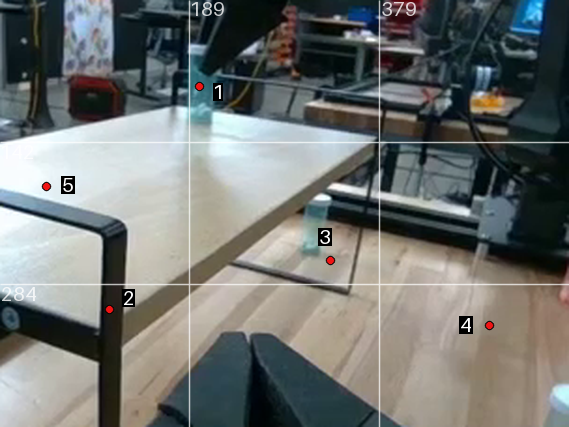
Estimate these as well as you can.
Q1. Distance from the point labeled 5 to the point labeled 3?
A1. 38.6 centimetres

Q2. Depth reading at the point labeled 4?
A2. 54.3 centimetres

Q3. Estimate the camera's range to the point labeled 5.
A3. 29.0 centimetres

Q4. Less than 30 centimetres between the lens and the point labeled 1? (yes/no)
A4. No

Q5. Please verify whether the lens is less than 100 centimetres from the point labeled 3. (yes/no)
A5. Yes

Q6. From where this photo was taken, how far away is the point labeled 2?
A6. 16.8 centimetres

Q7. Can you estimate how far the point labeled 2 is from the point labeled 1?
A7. 34.2 centimetres

